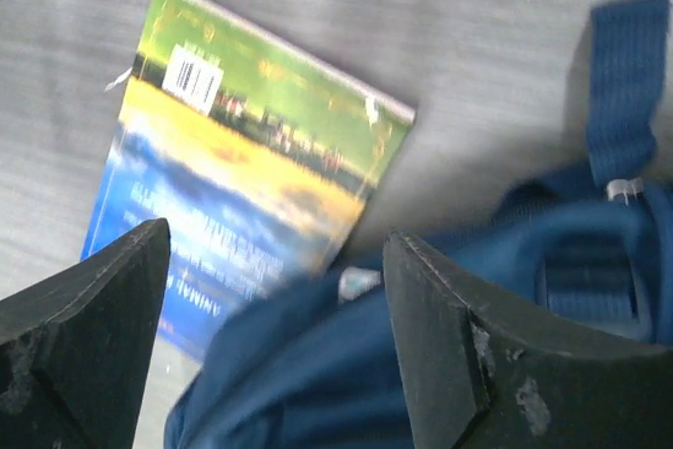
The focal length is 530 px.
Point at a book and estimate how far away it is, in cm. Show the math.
Pixel: (251, 160)
Edges: (116, 134), (339, 252)
Size in the image = √((339 − 116)² + (252 − 134)²) = 252 px
True size ≈ 14.4 cm
Depth = focal length × true size / size in the image = 530 × 14.4 / 252 = 30.3 cm
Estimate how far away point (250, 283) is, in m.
0.307
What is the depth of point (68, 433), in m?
0.081
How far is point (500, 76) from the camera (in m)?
0.231
